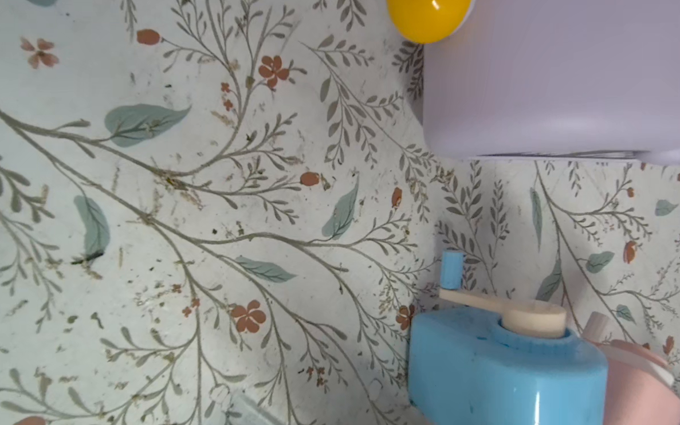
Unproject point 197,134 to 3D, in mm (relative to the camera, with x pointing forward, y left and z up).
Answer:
(165, 60, 30)

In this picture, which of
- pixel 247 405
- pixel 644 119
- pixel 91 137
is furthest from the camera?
pixel 247 405

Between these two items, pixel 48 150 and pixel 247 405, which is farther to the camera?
pixel 247 405

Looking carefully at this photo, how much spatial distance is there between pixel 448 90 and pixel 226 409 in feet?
0.536

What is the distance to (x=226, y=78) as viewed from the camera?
0.556 feet

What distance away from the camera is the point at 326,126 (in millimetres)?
188

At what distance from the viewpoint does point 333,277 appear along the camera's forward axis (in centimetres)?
19.2

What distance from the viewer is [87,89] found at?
15.0 cm

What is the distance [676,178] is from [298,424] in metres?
0.325

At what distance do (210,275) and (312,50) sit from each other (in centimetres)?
10.6

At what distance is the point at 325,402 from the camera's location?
0.635 ft

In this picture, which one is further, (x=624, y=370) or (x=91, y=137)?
(x=624, y=370)

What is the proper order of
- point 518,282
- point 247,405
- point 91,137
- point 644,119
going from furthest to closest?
1. point 518,282
2. point 247,405
3. point 91,137
4. point 644,119

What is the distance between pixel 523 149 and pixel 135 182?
152mm

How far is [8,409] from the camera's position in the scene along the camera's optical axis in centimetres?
14.2

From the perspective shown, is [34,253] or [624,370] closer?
[34,253]

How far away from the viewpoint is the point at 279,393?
0.603 ft

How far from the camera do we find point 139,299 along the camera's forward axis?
0.159 m

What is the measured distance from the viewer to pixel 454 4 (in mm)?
139

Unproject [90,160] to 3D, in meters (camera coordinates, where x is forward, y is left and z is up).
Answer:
(0.151, 0.096, 0.018)

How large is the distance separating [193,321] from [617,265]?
0.955 feet

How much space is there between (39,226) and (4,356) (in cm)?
4.8

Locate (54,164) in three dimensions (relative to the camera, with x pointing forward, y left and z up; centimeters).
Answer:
(14.6, 10.7, 1.6)
